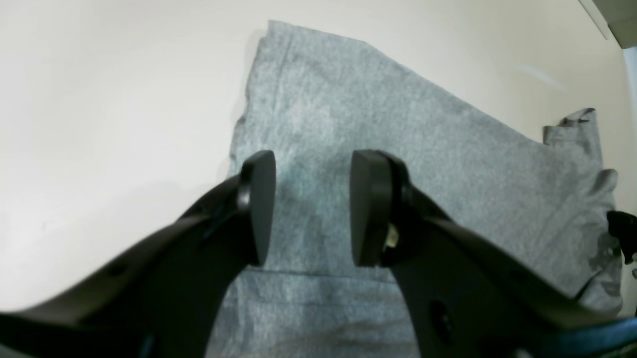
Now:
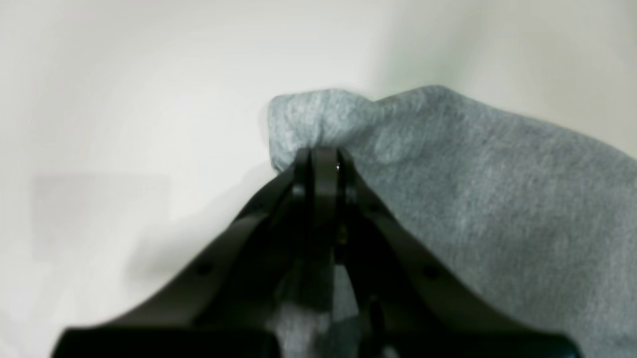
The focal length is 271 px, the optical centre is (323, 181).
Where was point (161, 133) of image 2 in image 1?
[228, 39]
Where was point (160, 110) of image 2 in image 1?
[229, 28]
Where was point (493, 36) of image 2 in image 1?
[394, 36]
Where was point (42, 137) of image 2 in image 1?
[168, 25]
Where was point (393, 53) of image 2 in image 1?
[345, 31]
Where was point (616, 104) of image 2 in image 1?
[452, 83]
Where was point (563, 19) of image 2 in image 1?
[429, 37]
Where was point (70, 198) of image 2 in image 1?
[179, 57]
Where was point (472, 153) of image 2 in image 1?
[379, 88]
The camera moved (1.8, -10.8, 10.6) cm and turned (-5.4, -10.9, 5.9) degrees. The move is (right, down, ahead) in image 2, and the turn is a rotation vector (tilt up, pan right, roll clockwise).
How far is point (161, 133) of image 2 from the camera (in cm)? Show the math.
In image 1: (228, 39)
Lens distortion: small
Corrected for the turn = (228, 39) rotated by (5.4, 10.9, -5.9) degrees = (264, 22)
Shift in y = 22 - 133 = -111 px
Pixels from centre = 22 - 181 = -159 px
Depth = (focal length * move down - pixels from centre * move ahead) / shift = (271 * (-10.8) - (-159) * 10.6) / (-111) = (-2926.8 - (-1685.4)) / (-111) = -1241.4 / (-111) = 11.2 cm
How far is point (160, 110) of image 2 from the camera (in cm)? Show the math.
In image 1: (229, 28)
Lens distortion: small
Corrected for the turn = (229, 28) rotated by (5.4, 10.9, -5.9) degrees = (264, 10)
Shift in x = 264 - 160 = 104 px
Pixels from centre = 264 - 323 = -59 px
Depth = (focal length * move right - pixels from centre * move ahead) / shift = (271 * 1.8 - (-59) * 10.6) / 104 = (487.8 - (-625.4)) / 104 = 1113.2 / 104 = 10.7 cm
